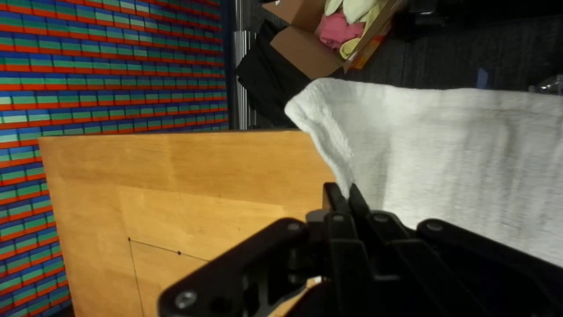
Range to the open cardboard box near (316, 53) in inches? A rough figure will do.
It's 39 inches away.
Give me the depth of the spot at (129, 271). Give it in inches. A rough figure will do.
The camera is 18 inches from the spot at (129, 271).
Depth of the spot at (66, 259) from the viewer in inches? A rough figure will do.
Its depth is about 23 inches.
i need the depth for the spot at (352, 49)
Give it in inches. A rough figure will do.
I'd estimate 41 inches.
Guess how far the spot at (434, 54) is from the lens. Give it in inches. A rough figure will do.
42 inches, roughly.
